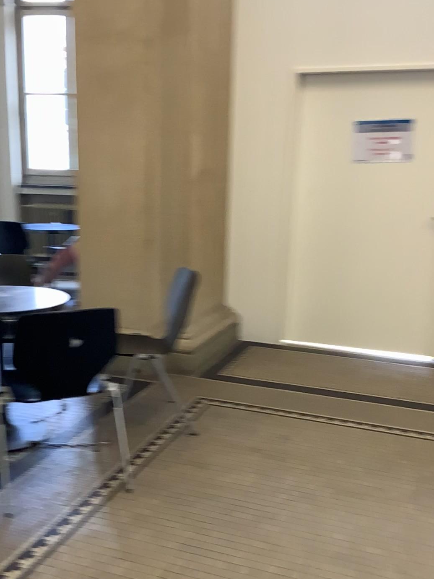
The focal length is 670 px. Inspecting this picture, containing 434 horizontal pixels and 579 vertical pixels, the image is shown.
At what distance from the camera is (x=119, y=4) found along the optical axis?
13.2 feet

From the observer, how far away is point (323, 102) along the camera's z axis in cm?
487

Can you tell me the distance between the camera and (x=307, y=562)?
7.66 feet

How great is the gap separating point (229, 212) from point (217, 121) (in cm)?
75

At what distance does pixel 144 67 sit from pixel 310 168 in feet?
5.00

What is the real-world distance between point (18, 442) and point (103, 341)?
93 cm

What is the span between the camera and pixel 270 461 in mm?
3146

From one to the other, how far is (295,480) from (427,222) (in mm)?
2514

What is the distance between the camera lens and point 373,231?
4914mm

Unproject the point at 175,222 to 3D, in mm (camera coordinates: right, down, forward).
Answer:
(-266, -434, 4340)

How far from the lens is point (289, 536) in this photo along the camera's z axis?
2.50 metres

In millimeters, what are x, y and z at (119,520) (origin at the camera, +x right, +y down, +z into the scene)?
(-384, 910, 2584)

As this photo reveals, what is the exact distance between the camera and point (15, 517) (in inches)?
101

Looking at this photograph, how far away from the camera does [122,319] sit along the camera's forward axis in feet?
14.3

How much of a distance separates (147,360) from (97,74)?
1818 mm

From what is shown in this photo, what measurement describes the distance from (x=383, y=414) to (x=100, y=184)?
7.36 ft

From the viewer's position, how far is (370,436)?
3464 mm

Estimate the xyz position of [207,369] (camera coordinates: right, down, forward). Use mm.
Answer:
(-64, 533, 4410)
